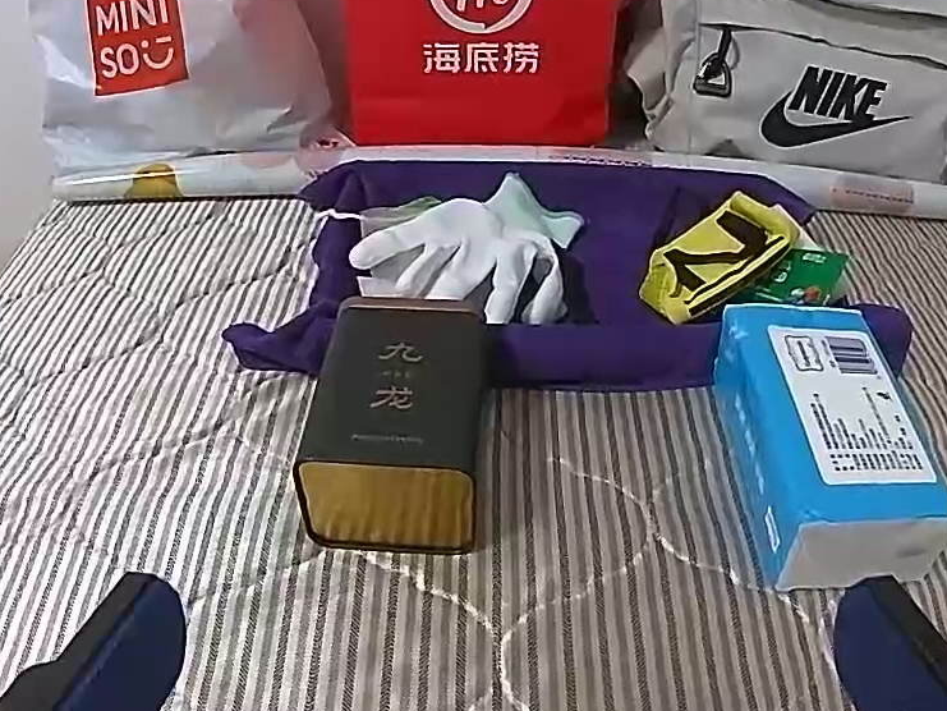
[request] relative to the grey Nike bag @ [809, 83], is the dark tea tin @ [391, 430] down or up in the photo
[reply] down
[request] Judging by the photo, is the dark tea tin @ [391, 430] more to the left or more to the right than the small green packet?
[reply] left
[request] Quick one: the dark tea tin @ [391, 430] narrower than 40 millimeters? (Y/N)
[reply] N
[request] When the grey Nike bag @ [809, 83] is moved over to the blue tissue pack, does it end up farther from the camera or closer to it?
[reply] closer
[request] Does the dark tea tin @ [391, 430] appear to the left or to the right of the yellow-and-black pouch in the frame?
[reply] left
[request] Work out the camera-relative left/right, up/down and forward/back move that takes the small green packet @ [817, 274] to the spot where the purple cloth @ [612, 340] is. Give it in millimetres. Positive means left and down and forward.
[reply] [133, 42, -17]
